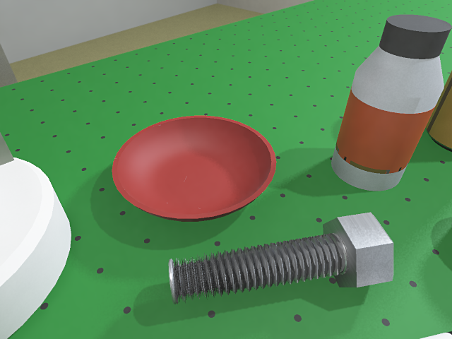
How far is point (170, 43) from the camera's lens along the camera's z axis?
0.418 meters

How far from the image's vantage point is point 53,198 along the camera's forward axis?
0.524ft

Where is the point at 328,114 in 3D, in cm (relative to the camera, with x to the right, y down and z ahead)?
(9.0, -4.8, 28.0)

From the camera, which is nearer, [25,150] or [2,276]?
[2,276]

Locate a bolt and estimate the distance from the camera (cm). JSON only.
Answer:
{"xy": [295, 260], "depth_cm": 14.1}

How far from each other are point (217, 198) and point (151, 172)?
0.050 metres

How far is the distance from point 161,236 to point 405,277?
12.9 cm

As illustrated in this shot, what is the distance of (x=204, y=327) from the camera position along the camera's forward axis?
5.59 inches

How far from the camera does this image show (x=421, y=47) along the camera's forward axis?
156 millimetres

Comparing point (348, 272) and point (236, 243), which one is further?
point (236, 243)

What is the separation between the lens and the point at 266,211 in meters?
0.194

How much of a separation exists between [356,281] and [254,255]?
0.045 m

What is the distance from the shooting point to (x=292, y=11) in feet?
1.747

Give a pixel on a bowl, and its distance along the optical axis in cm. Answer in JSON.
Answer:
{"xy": [194, 168], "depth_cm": 21.9}

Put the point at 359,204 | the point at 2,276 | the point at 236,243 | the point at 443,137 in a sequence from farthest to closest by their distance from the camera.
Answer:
the point at 443,137 → the point at 359,204 → the point at 236,243 → the point at 2,276

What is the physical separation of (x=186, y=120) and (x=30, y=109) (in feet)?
0.520

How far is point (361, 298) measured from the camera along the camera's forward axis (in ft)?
0.499

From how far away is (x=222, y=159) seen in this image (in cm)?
22.6

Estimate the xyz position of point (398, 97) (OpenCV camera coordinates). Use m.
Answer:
(0.090, -0.037, 0.166)
